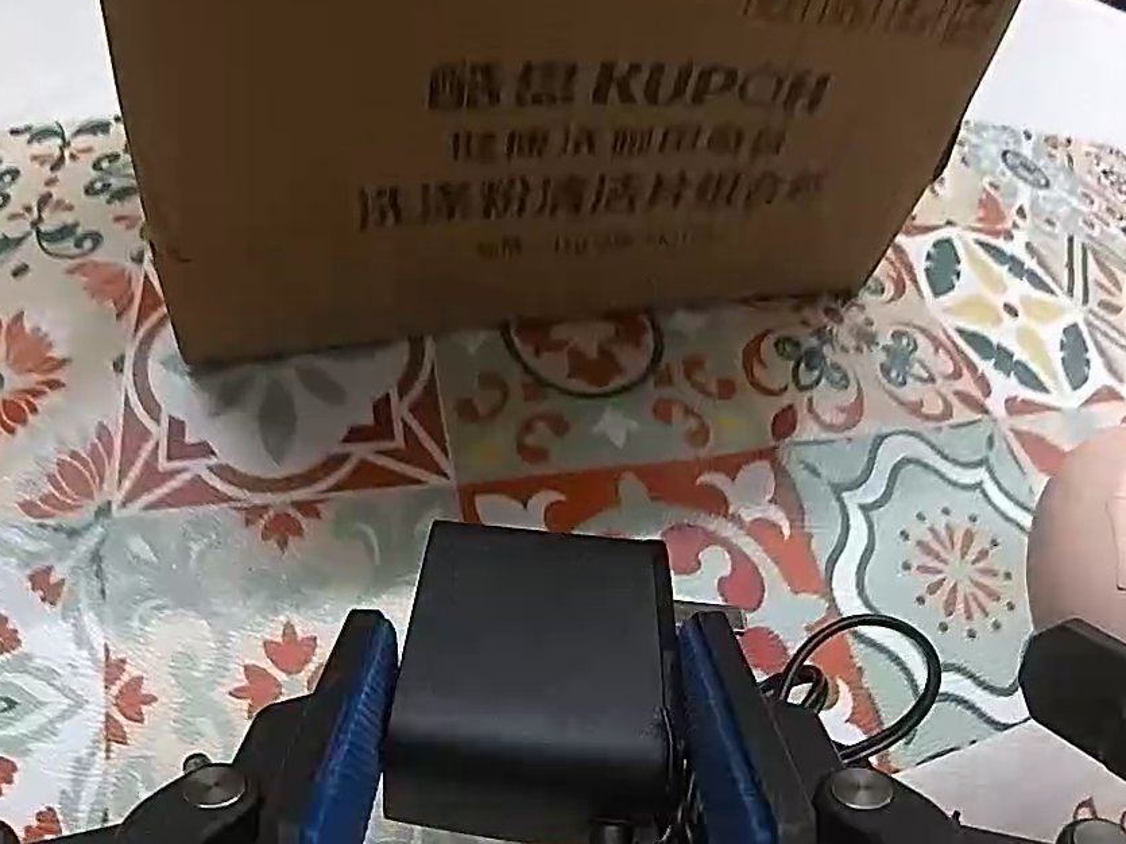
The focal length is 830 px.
> Suppose a gap were cut just big enough for the black power adapter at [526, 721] to drop through. Could the brown cardboard box at [480, 27] be dropped through it?
no
> Would a negative result for the width of the black power adapter minus the width of the brown cardboard box at [480, 27] indicate a calculation mistake?
no
